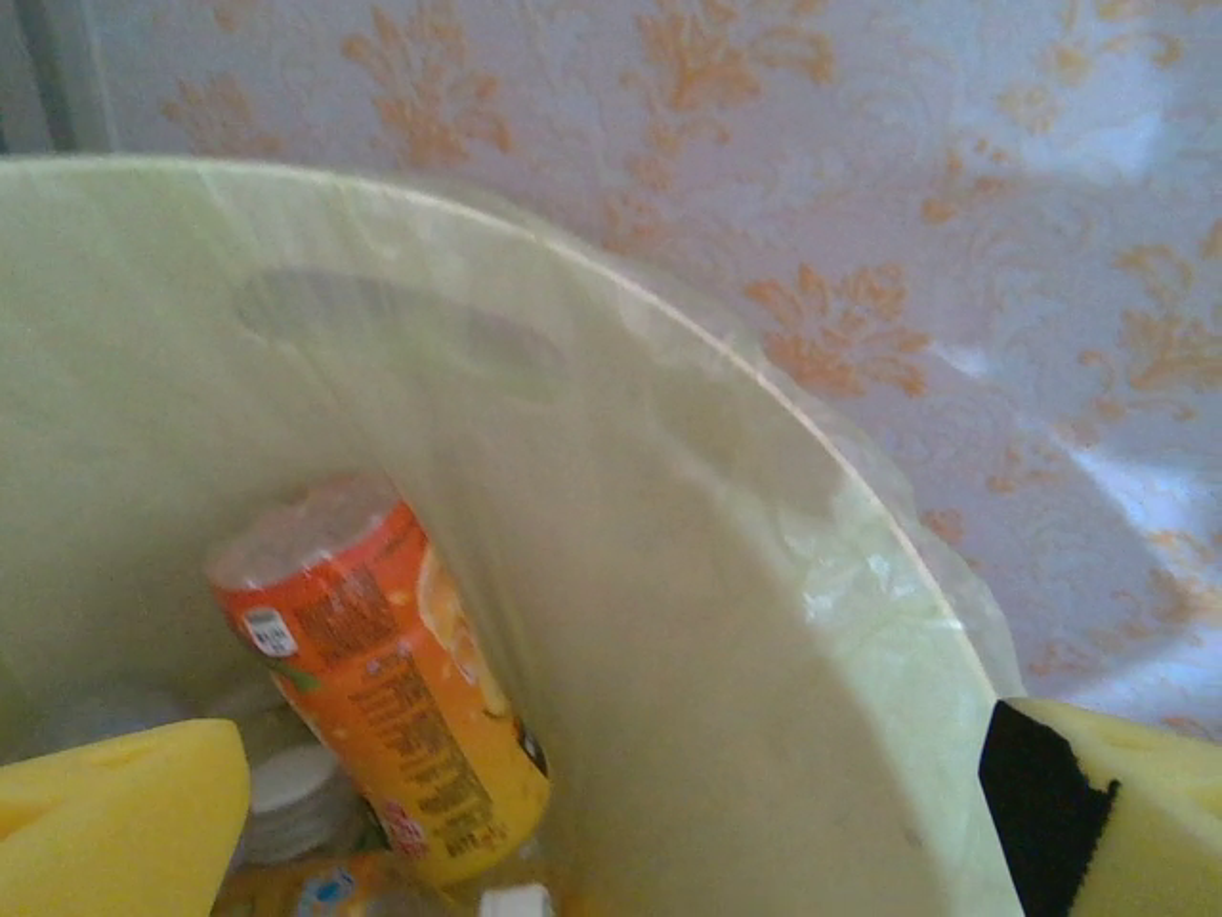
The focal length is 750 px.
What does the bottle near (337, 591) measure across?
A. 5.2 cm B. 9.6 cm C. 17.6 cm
A
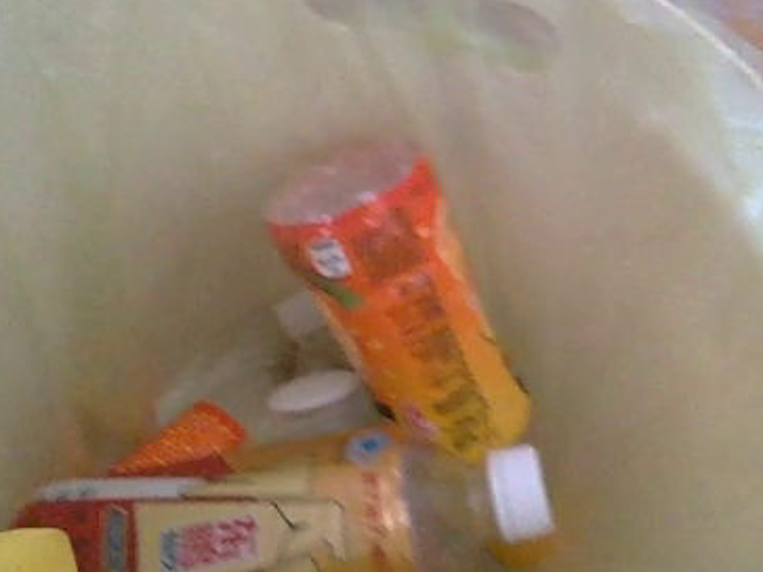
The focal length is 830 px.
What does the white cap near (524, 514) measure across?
1.8 cm.
